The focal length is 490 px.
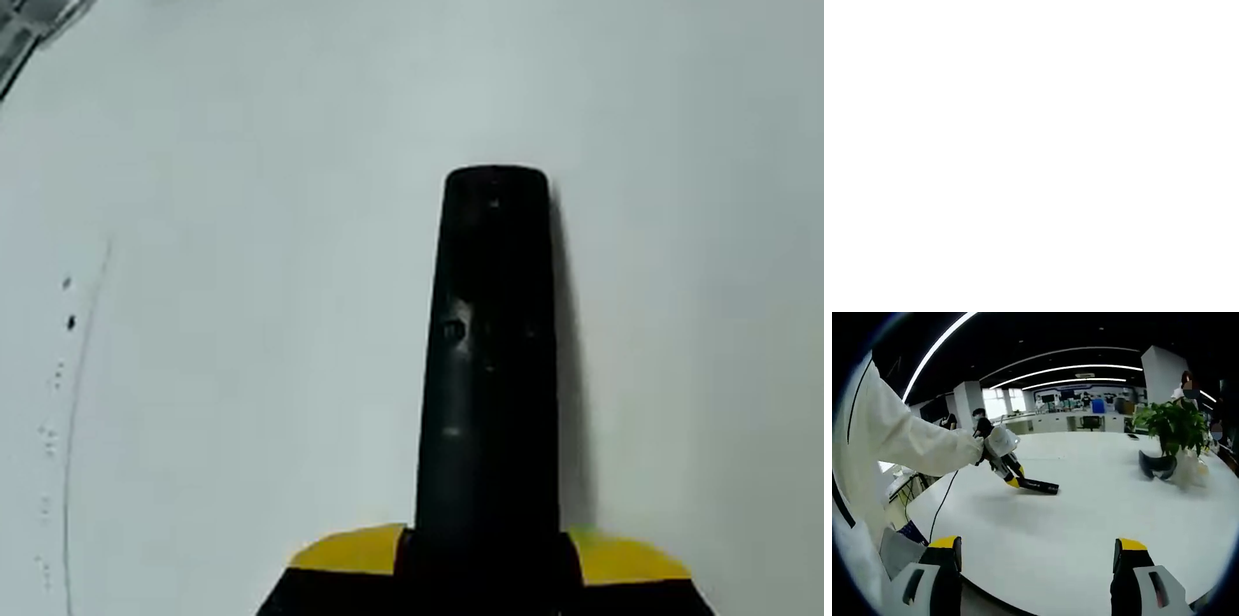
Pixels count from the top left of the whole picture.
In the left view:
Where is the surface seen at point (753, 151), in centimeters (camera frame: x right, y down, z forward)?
(13.3, -6.1, 15.4)

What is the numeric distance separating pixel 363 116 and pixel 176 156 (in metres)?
0.132

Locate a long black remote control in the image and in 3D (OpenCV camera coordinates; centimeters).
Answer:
(487,385), at (1.9, 2.0, 12.7)

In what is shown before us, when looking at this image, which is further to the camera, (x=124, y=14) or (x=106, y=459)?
(x=124, y=14)

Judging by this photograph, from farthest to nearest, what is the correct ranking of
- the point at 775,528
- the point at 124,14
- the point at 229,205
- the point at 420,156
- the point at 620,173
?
the point at 124,14, the point at 229,205, the point at 420,156, the point at 620,173, the point at 775,528

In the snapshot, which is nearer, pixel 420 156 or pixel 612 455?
pixel 612 455

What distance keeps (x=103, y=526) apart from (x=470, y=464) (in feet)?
0.738

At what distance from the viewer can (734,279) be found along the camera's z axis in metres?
0.145

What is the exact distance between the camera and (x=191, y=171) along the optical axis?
258mm

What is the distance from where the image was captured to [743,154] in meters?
0.155

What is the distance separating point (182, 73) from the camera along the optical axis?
302 millimetres

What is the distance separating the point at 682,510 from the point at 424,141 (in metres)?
0.177

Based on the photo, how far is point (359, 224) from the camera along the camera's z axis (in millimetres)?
204

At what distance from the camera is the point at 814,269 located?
134 mm

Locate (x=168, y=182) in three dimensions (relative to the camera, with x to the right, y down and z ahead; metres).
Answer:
(-0.148, -0.071, 0.263)

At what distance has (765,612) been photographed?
0.109m

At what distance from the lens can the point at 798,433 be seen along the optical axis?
0.123 metres

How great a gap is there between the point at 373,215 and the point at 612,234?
0.097m

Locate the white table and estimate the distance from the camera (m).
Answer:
(189, 269), 0.234 m
